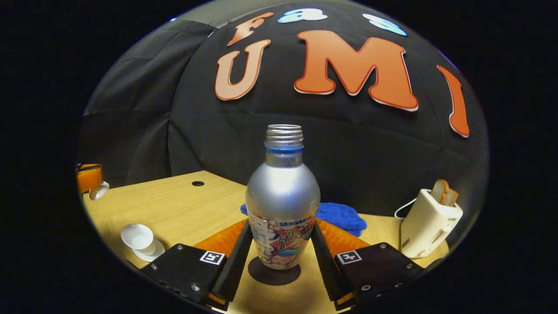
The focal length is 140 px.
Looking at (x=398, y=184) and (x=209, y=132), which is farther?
(x=209, y=132)

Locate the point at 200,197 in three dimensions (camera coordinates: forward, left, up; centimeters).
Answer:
(39.4, 26.3, -13.9)

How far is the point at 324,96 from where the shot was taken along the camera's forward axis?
1.147ft

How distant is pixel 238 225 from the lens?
126mm

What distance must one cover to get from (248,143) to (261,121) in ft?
0.354

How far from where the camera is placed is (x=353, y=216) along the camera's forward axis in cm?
33.3

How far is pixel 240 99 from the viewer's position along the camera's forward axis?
18.63 inches

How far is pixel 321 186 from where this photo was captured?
0.428 metres

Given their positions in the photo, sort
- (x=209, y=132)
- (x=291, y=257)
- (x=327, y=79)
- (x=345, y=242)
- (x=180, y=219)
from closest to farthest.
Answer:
(x=345, y=242) < (x=291, y=257) < (x=180, y=219) < (x=327, y=79) < (x=209, y=132)

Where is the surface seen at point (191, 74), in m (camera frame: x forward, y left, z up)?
(0.554, 0.539, 0.593)

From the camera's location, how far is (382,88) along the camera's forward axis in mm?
260

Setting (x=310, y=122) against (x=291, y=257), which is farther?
(x=310, y=122)

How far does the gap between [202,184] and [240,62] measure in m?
0.614

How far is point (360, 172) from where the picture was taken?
36.8 cm

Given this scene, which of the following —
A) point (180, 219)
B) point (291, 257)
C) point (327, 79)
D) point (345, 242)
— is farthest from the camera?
point (327, 79)

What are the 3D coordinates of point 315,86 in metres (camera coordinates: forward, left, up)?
(0.352, -0.105, 0.250)

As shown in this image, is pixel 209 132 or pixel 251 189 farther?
pixel 209 132

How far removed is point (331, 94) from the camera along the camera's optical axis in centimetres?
34.0

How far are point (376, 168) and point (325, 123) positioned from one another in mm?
216

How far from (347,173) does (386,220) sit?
0.263m

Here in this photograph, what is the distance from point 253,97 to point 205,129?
0.288 m

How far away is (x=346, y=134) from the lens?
35.8 cm

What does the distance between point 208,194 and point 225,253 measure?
40.9cm
